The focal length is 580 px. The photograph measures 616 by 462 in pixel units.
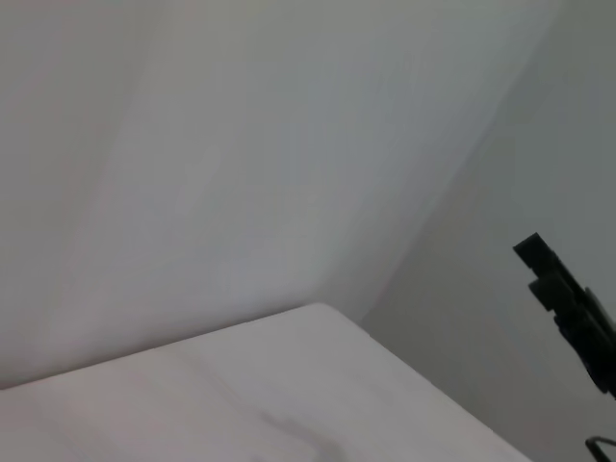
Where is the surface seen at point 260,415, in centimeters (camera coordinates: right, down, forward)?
(-3.7, 16.5, 53.4)

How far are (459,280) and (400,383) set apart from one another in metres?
0.286

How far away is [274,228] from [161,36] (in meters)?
0.286

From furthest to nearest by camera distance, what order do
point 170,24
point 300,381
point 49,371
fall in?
point 300,381, point 49,371, point 170,24

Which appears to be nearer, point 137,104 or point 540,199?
point 137,104

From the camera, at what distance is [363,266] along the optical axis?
2.905ft

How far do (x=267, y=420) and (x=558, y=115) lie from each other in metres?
0.626

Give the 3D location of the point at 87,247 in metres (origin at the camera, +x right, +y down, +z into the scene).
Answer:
(-0.146, 0.010, 0.402)

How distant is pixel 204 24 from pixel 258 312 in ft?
1.338

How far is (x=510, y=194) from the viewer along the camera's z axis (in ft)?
2.997

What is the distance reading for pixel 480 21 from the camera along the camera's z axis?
0.665 m

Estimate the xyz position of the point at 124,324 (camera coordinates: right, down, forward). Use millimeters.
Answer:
(-149, 77, 498)

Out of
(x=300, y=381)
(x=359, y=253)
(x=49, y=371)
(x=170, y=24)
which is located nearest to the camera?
(x=170, y=24)

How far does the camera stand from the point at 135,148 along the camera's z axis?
379mm

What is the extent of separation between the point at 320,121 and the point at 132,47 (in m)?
0.238

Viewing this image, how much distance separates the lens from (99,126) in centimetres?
34.7

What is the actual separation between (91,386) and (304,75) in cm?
29.7

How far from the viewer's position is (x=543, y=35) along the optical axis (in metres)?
0.847

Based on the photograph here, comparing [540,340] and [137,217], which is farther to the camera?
[540,340]

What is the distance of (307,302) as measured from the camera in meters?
0.805

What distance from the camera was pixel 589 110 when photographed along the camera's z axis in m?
0.840

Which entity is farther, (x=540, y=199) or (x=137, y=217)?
(x=540, y=199)

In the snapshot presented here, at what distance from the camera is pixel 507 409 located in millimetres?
945
